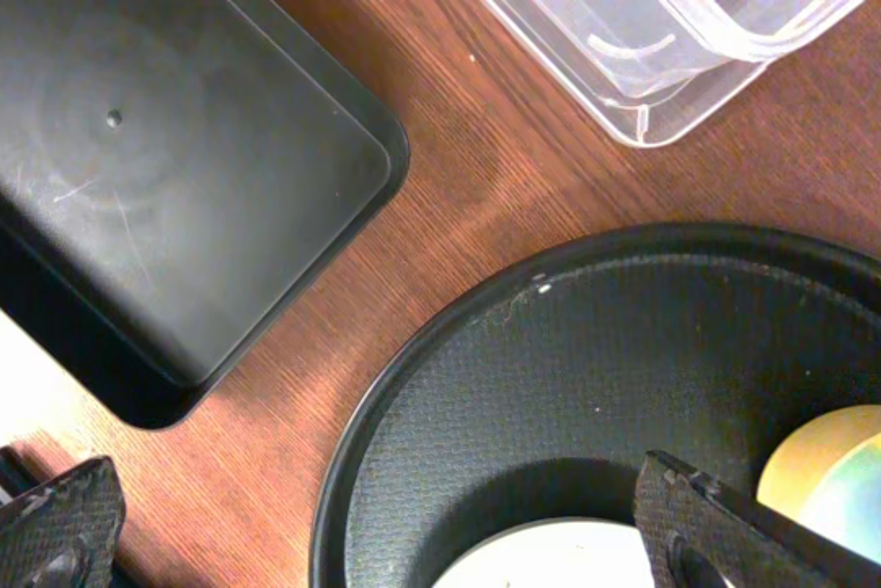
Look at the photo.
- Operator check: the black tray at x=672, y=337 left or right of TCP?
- Right!
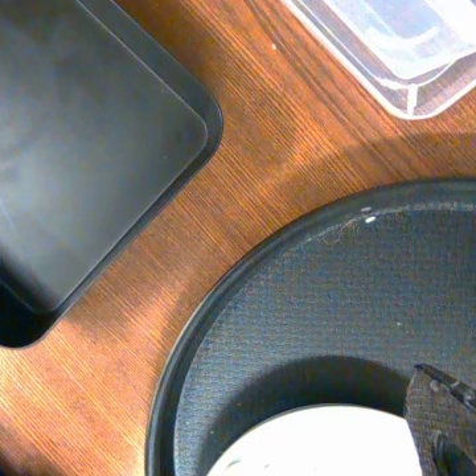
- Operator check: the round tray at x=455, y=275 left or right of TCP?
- Right!
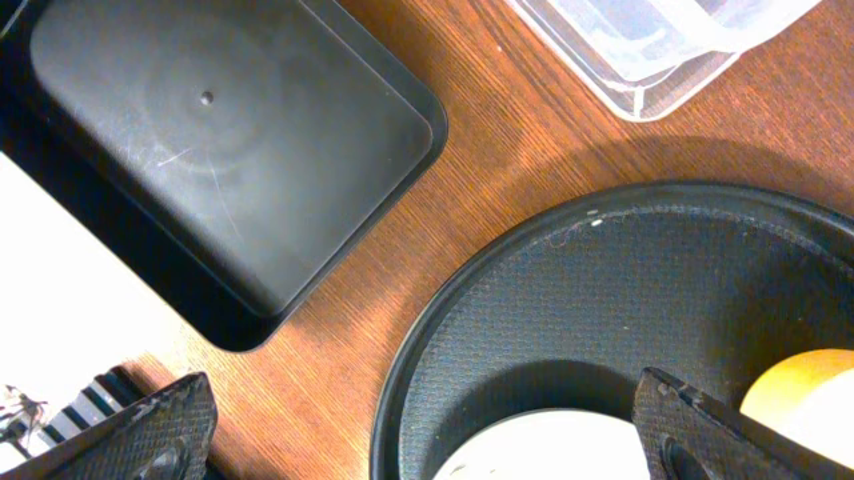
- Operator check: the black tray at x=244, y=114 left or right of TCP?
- Left!
